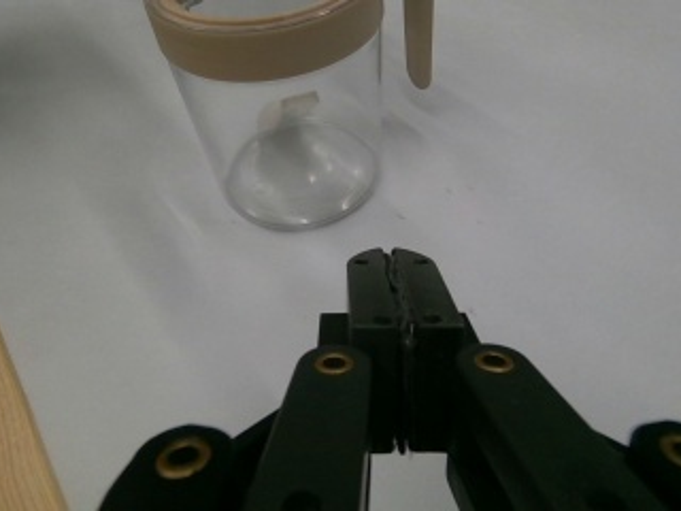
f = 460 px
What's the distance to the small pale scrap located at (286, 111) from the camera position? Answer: Approximately 6in
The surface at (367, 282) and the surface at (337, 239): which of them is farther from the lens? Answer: The surface at (337, 239)
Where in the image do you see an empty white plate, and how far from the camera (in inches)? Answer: No empty white plate in view, so I can't say.
